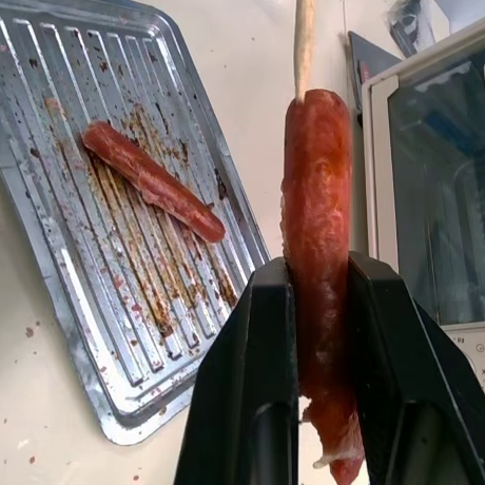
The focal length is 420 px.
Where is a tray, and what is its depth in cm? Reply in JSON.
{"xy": [60, 57], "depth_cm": 21.2}
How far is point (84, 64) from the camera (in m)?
0.221
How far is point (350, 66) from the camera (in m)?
0.461
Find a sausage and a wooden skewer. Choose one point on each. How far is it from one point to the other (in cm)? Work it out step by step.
Sausage: at (158, 187), depth: about 22.3 cm
Wooden skewer: at (302, 47), depth: about 10.9 cm
Gap across the image: about 7.8 cm
Depth gap = 22.3 - 10.9 = 11.4 cm
Total distance = sqrt(gap across the image^2 + depth gap^2) = sqrt(7.8^2 + 11.4^2) = 13.8 cm
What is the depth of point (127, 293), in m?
0.213
